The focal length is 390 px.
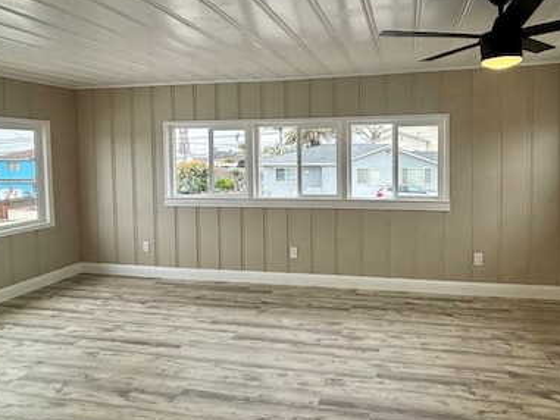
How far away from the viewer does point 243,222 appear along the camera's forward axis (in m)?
5.02

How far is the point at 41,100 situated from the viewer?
502 centimetres

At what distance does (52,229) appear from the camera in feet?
17.6

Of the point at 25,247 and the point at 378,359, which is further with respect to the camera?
the point at 25,247

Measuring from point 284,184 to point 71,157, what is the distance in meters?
2.85

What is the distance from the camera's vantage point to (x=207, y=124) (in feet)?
16.4

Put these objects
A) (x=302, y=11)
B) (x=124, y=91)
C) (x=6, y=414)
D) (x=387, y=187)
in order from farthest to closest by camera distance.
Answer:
(x=124, y=91), (x=387, y=187), (x=6, y=414), (x=302, y=11)

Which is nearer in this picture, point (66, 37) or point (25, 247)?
point (66, 37)

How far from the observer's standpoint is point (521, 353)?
2.98m

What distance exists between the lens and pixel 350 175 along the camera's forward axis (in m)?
4.54

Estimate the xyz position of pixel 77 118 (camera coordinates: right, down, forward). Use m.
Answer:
(-2.63, -1.26, 5.49)

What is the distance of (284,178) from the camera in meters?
4.86

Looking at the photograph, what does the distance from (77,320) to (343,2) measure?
12.4ft

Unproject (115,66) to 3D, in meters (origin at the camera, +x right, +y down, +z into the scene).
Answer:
(-1.64, -1.49, 4.12)

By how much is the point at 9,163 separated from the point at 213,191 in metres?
2.23

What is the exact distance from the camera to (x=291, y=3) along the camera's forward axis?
2.24 metres

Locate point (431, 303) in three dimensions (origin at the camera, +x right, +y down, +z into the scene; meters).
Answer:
(1.62, 0.96, 4.06)

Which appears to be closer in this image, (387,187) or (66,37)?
(66,37)

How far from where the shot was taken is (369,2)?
7.14 ft

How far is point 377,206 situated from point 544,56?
90.8 inches

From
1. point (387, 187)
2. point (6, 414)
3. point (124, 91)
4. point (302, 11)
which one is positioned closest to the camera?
point (302, 11)

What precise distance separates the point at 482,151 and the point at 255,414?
329 centimetres

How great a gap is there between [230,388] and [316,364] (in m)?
0.65
